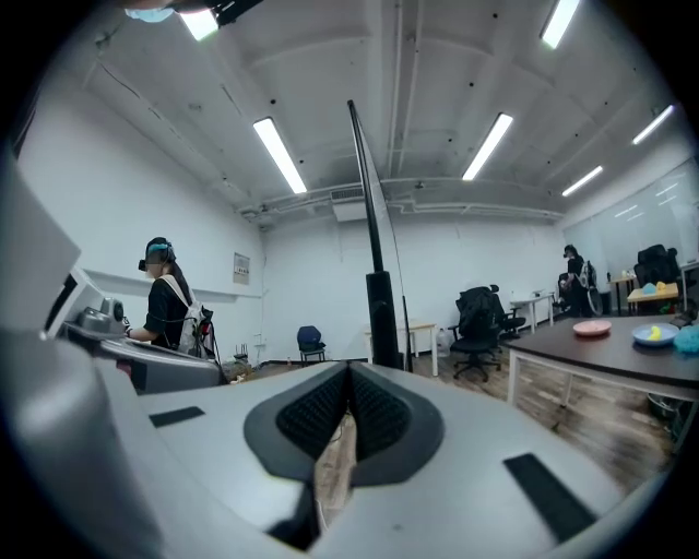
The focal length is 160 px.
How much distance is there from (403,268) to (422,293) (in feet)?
1.972

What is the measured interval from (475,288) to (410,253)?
4.588ft

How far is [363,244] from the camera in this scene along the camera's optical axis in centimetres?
326.7

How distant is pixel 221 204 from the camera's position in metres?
2.243

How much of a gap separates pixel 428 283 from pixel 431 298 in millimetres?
301

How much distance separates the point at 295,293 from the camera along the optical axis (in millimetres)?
3241

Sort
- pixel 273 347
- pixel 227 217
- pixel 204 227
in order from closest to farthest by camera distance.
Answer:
pixel 204 227
pixel 227 217
pixel 273 347

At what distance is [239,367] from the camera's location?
210.2 centimetres

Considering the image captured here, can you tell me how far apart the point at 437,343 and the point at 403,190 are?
2.897m

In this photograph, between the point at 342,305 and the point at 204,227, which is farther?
the point at 342,305

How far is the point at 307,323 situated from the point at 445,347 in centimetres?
264.5

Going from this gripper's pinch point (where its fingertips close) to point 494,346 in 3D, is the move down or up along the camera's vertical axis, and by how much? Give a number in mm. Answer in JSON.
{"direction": "down", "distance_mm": 790}

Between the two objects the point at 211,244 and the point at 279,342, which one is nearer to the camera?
the point at 211,244

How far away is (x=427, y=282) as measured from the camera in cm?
302.5

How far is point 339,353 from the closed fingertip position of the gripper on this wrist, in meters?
3.194

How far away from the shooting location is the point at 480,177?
2.790m

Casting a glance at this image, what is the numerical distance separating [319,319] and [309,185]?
2613 millimetres

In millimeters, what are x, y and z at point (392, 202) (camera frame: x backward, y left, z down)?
(-2751, -720, -1384)

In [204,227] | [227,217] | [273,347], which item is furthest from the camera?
[273,347]

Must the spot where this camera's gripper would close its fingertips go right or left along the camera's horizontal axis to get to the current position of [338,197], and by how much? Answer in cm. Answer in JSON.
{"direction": "left", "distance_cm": 23.3}

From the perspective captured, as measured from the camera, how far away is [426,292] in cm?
300.2

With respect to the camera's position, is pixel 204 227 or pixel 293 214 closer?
pixel 204 227

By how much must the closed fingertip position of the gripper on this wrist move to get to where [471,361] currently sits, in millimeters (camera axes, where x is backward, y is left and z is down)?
(-1767, -1669, 1098)

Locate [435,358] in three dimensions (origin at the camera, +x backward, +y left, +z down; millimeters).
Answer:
(-1989, -1129, 1077)

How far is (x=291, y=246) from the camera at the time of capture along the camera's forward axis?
133.73 inches

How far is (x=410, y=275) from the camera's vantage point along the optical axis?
308.3 centimetres

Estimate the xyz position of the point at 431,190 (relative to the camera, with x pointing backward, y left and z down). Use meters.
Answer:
(-3.115, -1.721, -1.934)
